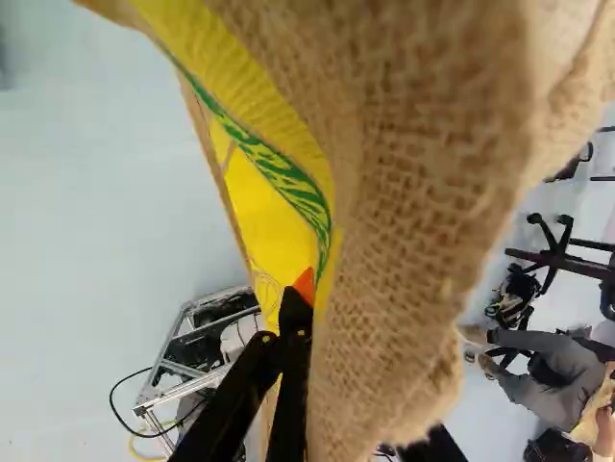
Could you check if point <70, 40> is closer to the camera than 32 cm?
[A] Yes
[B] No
[B] No
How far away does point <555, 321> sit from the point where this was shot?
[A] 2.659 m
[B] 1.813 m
[B] 1.813 m
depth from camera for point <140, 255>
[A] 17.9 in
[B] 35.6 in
[B] 35.6 in
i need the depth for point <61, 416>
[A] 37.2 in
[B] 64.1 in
[A] 37.2 in
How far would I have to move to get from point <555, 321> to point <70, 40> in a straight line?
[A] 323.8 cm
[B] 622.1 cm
[A] 323.8 cm
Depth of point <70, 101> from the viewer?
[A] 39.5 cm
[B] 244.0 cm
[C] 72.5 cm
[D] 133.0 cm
[C] 72.5 cm
